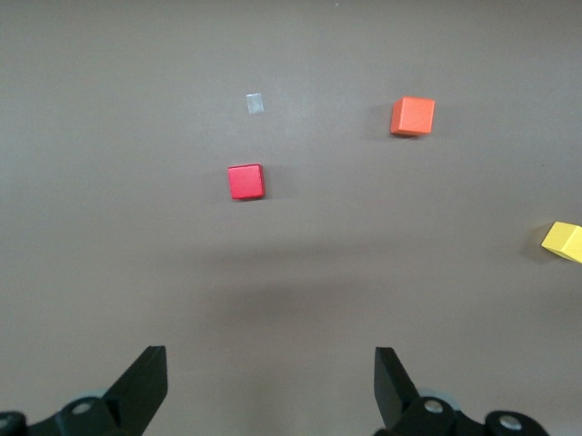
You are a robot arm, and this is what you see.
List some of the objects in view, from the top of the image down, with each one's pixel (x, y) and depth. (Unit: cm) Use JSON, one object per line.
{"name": "clear tape piece", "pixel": [255, 102], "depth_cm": 56.3}
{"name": "orange cube", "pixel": [411, 115], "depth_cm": 52.9}
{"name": "red cube", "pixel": [245, 182], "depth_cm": 54.1}

